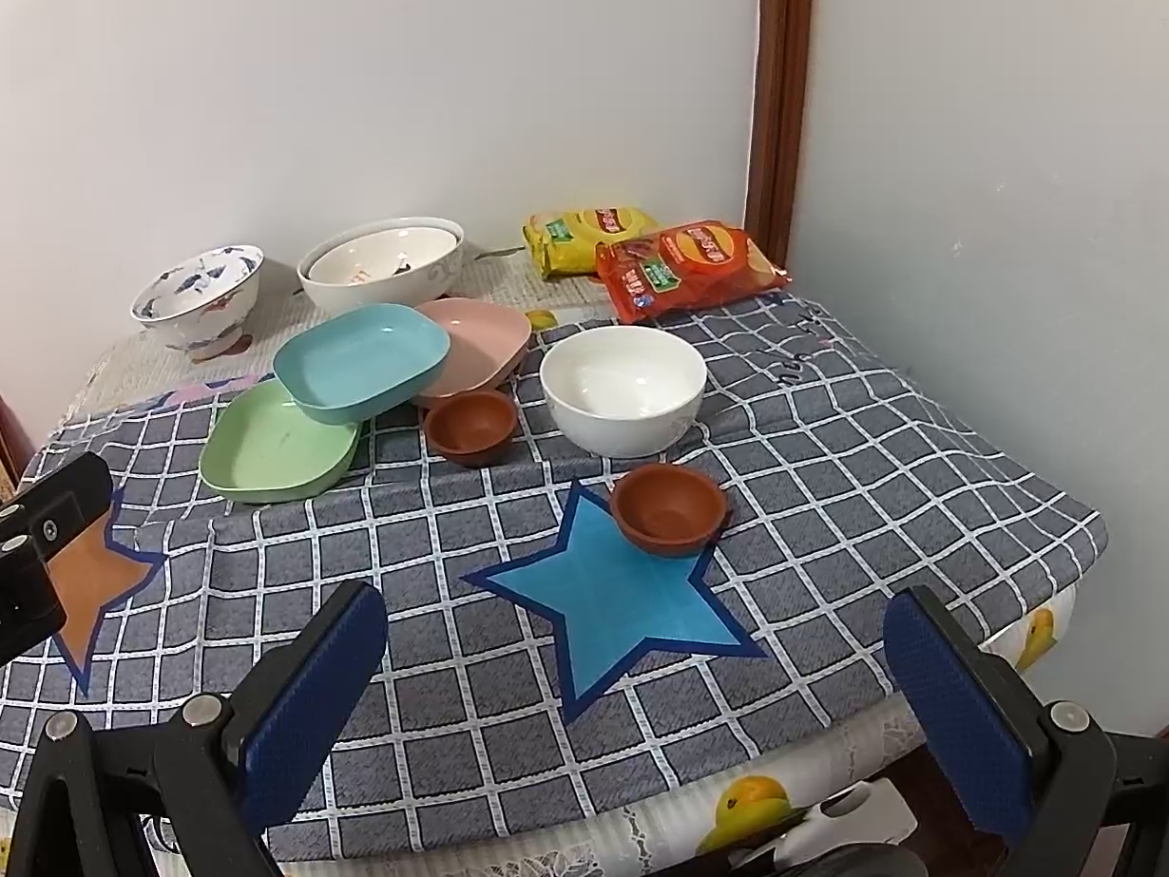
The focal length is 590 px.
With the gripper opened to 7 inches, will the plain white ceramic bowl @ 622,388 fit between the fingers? Yes.
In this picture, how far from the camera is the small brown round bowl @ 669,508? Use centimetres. About 38.6 centimetres.
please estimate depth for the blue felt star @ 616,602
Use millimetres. About 334 millimetres.
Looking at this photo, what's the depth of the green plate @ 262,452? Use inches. About 16.5 inches.
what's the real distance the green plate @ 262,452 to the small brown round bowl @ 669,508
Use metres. About 0.339 metres.
